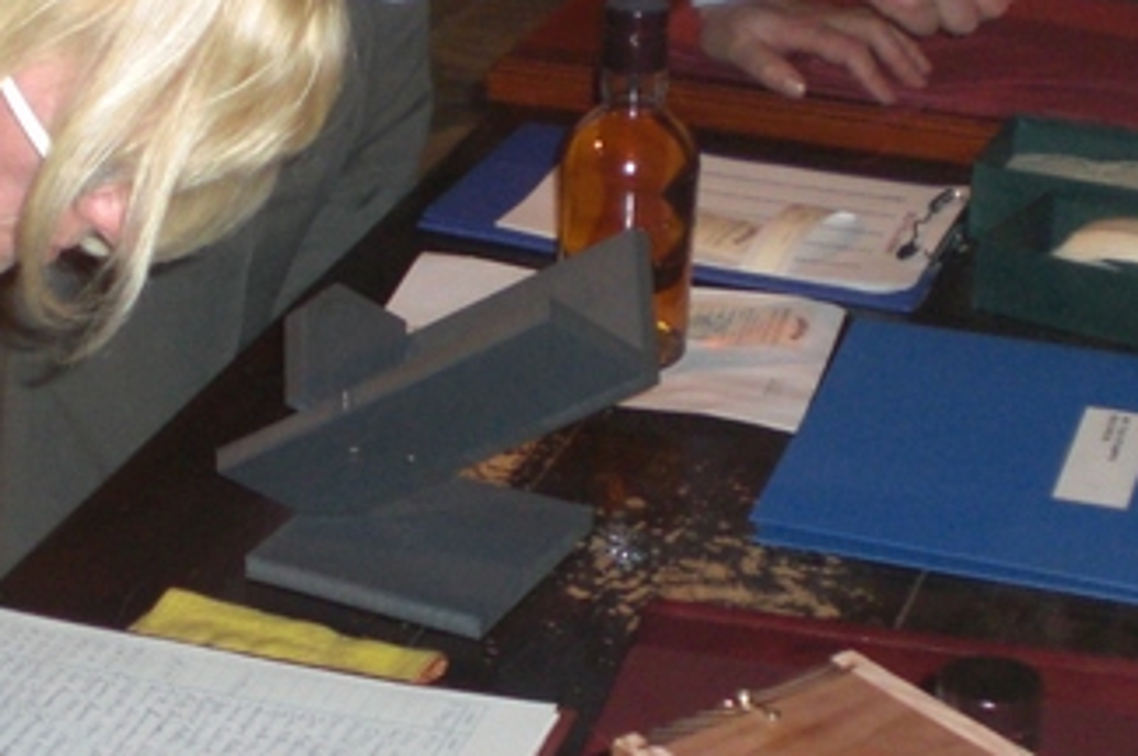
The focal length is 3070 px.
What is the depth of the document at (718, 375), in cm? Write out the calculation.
Endpoints: (390, 298), (825, 372)
Real size ≈ 29.7 cm
Apparent size = √((825 - 390)² + (372 - 298)²) = 441 px
Distance = focal length × real size / apparent size = 3070 × 29.7 / 441 = 206.8 cm
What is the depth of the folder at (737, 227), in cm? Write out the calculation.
Endpoints: (459, 180), (948, 251)
Real size ≈ 36.1 cm
Apparent size = √((948 - 459)² + (251 - 180)²) = 494 px
Distance = focal length × real size / apparent size = 3070 × 36.1 / 494 = 224.3 cm
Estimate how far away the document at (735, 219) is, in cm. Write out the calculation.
Endpoints: (450, 188), (945, 256)
Real size ≈ 36.6 cm
Apparent size = √((945 - 450)² + (256 - 188)²) = 500 px
Distance = focal length × real size / apparent size = 3070 × 36.6 / 500 = 224.7 cm
